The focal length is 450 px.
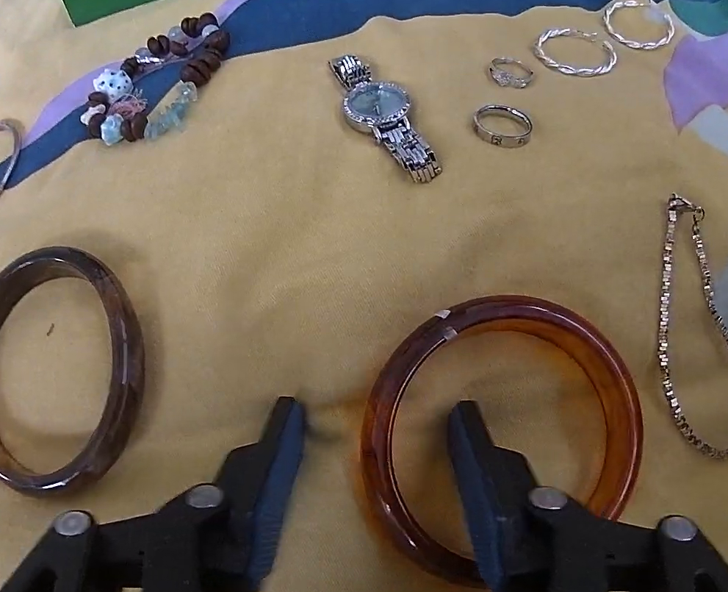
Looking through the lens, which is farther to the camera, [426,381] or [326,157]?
[326,157]

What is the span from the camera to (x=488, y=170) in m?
0.13

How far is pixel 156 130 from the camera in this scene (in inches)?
5.74

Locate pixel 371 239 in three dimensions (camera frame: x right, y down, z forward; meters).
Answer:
(0.002, -0.016, 0.125)

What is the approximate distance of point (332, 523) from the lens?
96 mm

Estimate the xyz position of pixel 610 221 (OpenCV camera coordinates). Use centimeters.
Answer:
(7.6, -2.3, 12.4)

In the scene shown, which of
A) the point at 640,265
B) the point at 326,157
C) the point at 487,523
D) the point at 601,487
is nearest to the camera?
the point at 487,523

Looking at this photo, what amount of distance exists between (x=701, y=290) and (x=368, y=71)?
0.14m

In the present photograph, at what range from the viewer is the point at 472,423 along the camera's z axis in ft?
0.32

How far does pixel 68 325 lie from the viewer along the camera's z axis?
116mm

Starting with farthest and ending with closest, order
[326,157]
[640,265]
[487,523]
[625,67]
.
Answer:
[625,67], [326,157], [640,265], [487,523]

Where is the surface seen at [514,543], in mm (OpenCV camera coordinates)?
(25, 42, 66)

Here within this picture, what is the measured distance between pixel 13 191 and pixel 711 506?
0.27 meters

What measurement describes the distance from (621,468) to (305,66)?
0.559 feet

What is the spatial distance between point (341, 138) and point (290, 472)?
103mm

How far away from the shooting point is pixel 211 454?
0.10 m

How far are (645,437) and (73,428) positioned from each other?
0.16 m

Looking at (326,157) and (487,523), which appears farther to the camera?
(326,157)

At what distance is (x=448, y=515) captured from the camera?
99 mm

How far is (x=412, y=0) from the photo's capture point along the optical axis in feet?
0.59

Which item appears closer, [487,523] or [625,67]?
[487,523]

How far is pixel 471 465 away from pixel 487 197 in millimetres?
78

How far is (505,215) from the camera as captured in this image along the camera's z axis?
0.416ft
